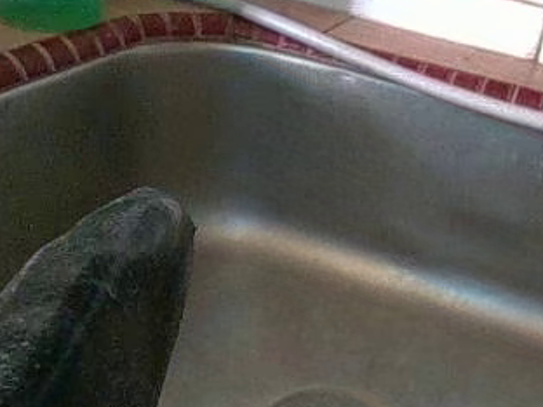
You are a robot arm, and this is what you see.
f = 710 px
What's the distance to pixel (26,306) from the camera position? 7.0 cm.
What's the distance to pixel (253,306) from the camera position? 45.6 cm.
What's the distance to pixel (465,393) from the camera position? 40.4 cm.
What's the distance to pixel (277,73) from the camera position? 44.8 cm.
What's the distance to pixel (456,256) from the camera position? 44.6 cm.
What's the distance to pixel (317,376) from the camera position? 41.3 cm.
